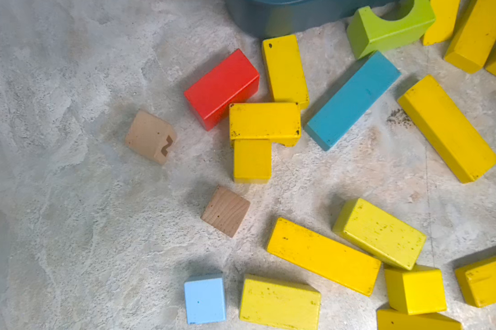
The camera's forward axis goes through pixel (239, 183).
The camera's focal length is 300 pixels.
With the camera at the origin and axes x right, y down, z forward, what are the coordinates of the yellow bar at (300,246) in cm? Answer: [5.1, 4.3, 24.6]
